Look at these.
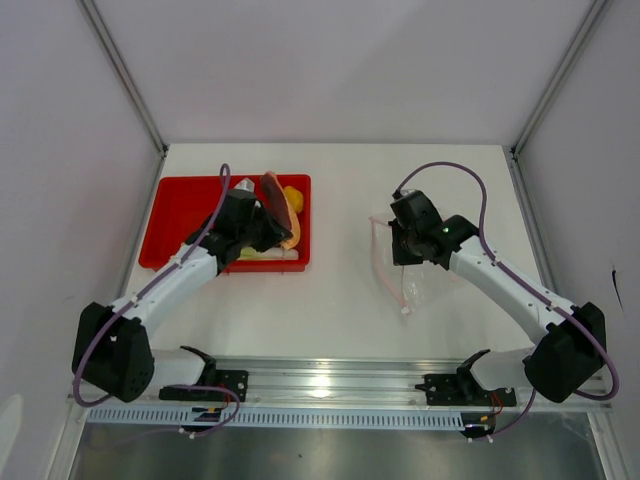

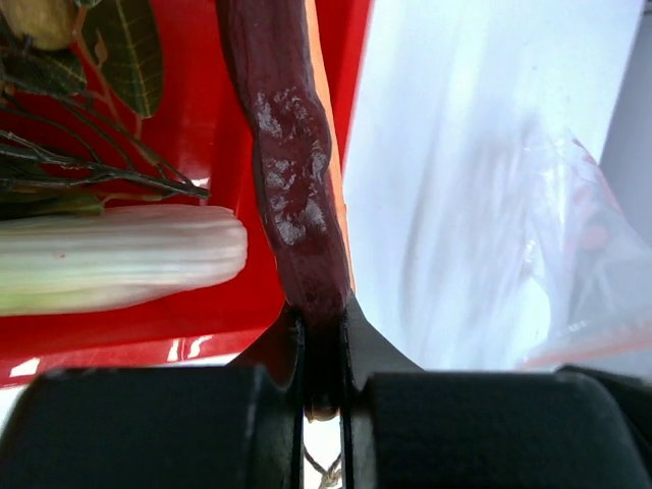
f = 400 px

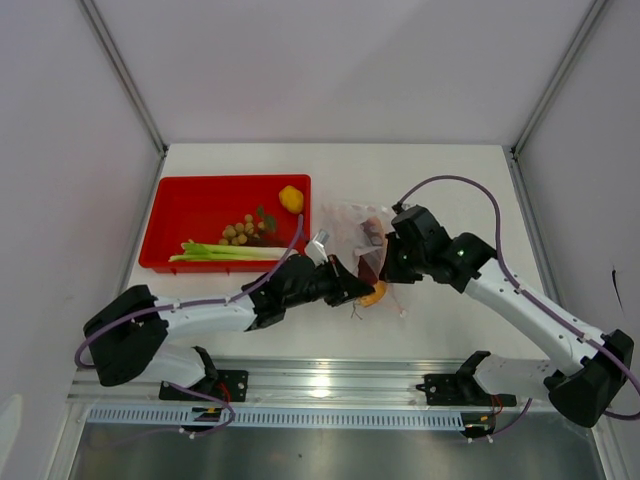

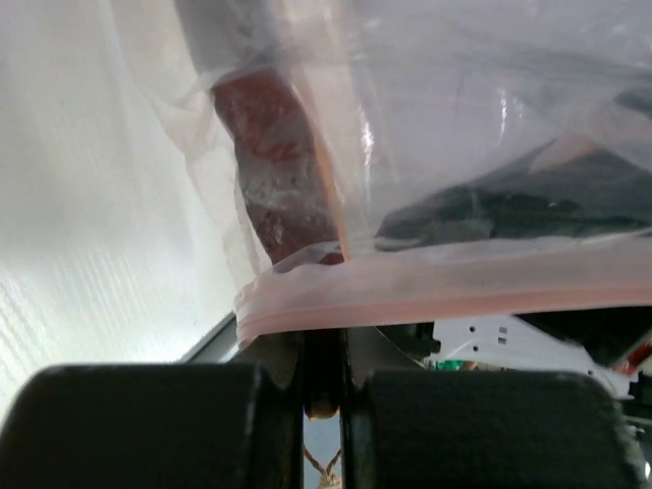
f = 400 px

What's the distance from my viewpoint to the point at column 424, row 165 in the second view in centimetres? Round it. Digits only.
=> 37
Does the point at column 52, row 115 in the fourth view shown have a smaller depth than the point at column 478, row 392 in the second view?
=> No.
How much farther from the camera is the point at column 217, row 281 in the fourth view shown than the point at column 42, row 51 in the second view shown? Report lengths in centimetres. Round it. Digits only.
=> 18
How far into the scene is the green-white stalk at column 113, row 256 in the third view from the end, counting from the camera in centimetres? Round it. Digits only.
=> 16
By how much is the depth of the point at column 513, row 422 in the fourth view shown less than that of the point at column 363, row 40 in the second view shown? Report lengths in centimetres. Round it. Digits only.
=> 16
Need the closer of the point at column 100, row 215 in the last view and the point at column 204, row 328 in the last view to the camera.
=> point at column 100, row 215 in the last view
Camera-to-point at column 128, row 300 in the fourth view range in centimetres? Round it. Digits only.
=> 25
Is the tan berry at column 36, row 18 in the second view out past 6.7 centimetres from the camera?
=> Yes.
